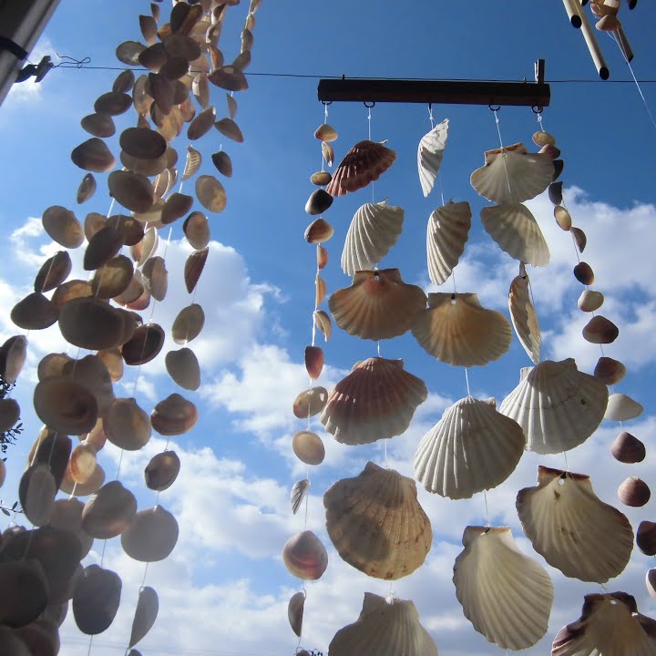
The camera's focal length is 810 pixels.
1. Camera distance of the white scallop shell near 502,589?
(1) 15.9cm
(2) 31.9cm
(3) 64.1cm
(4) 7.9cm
(3)
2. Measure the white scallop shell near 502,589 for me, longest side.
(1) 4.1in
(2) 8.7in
(1)
